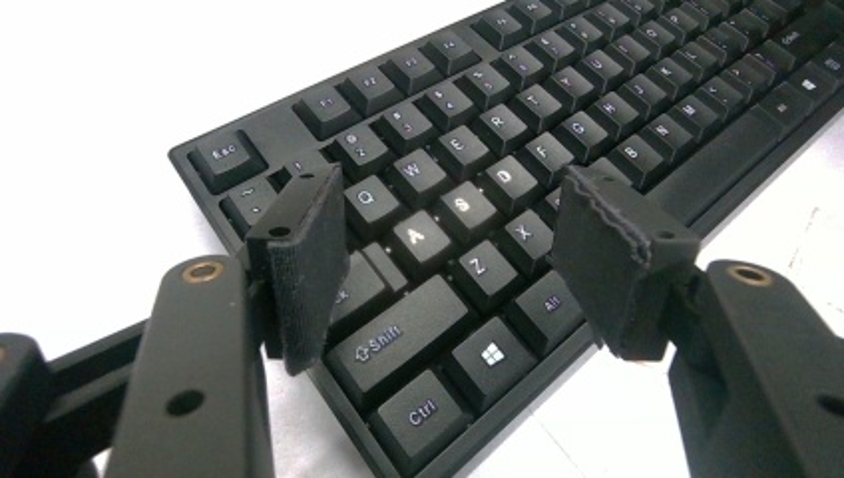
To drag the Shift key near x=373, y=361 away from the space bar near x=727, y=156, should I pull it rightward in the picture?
no
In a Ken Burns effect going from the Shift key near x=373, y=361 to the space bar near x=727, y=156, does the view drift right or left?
right
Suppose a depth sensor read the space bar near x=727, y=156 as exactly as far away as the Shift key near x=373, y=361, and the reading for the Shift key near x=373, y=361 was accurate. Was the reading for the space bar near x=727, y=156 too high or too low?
too low
